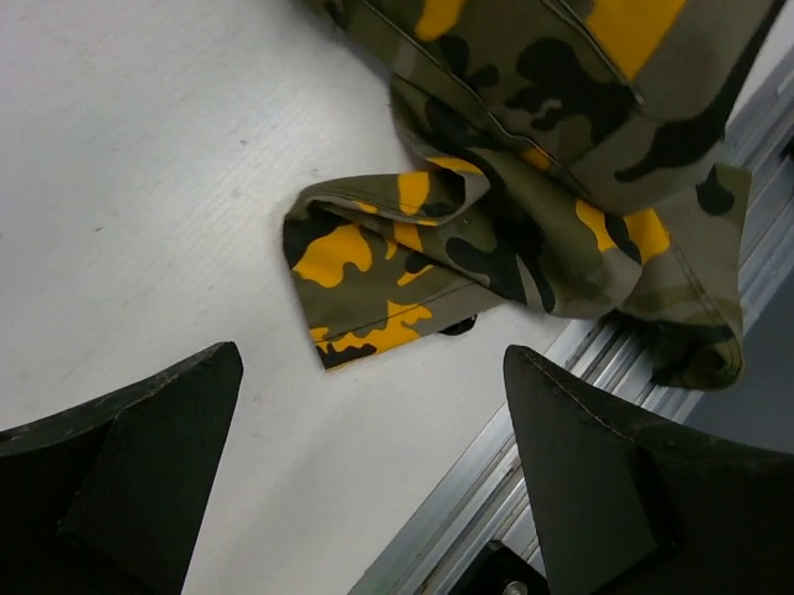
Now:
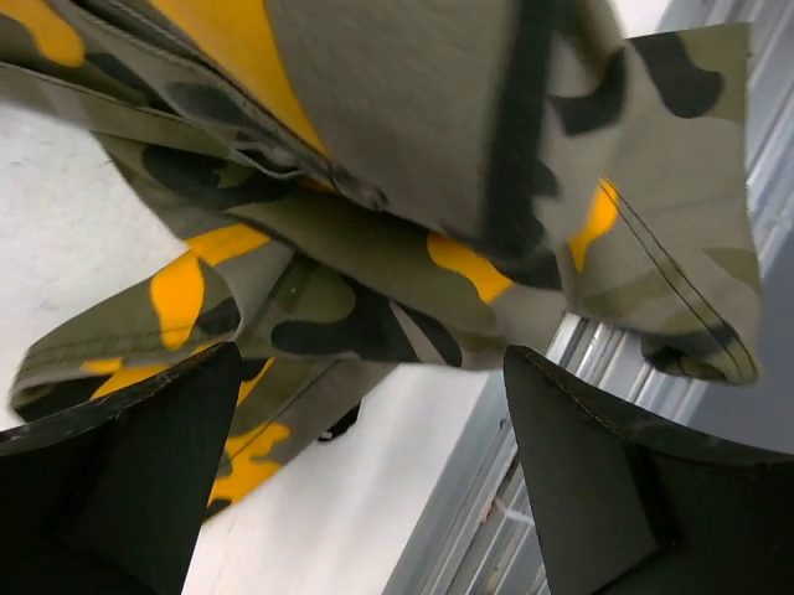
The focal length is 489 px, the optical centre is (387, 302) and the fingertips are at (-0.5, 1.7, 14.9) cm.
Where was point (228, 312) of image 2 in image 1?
[443, 208]
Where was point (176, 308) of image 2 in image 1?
[410, 194]
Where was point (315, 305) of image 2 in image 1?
[475, 236]
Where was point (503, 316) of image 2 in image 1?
[607, 265]
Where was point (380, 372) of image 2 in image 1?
[495, 301]
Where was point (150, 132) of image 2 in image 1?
[443, 88]
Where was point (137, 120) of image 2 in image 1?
[441, 80]
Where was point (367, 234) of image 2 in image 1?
[546, 186]
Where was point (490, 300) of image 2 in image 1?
[603, 251]
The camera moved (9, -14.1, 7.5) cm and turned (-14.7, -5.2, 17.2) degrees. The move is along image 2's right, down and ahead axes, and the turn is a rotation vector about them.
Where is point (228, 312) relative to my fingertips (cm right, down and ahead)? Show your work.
In image 1: (443, 208)
Lens distortion: small
Without the rotation = (443, 208) rotated by (14.7, 5.2, -17.2) degrees = (442, 46)
Parallax in y = 46 − 312 = -266 px
Pixels from centre = 46 − 302 = -256 px
Depth = (focal length × move down − pixels from centre × move ahead) ÷ parallax = (489 × (-14.1) − (-256) × 7.5) ÷ (-266) = (-6894.9 − (-1920)) ÷ (-266) = -4974.9 ÷ (-266) = 18.7 cm
Right of the camera = (x − centre x) × depth ÷ focal length = (228 − 387) × 18.7 ÷ 489 = -6.1 cm
Down from the camera = (y − centre y) × depth ÷ focal length = (312 − 302) × 18.7 ÷ 489 = 0.4 cm
From the fingertips = (right, down, depth) − fingertips = (-6.1, 0.4, 18.7) − (-0.5, 1.7, 14.9) = (-5.6, -1.3, 3.8) cm
Between the fingers? no
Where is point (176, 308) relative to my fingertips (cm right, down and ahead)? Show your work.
In image 1: (410, 194)
Lens distortion: small
Without the rotation = (410, 194) rotated by (14.7, 5.2, -17.2) degrees = (402, 43)
Parallax in y = 43 − 308 = -265 px
Pixels from centre = 43 − 302 = -259 px
Depth = (focal length × move down − pixels from centre × move ahead) ÷ parallax = (489 × (-14.1) − (-259) × 7.5) ÷ (-265) = (-6894.9 − (-1942.5)) ÷ (-265) = -4952.4 ÷ (-265) = 18.7 cm
Right of the camera = (x − centre x) × depth ÷ focal length = (176 − 387) × 18.7 ÷ 489 = -8.1 cm
Down from the camera = (y − centre y) × depth ÷ focal length = (308 − 302) × 18.7 ÷ 489 = 0.2 cm
From the fingertips = (right, down, depth) − fingertips = (-8.1, 0.2, 18.7) − (-0.5, 1.7, 14.9) = (-7.6, -1.5, 3.8) cm
Between the fingers? no
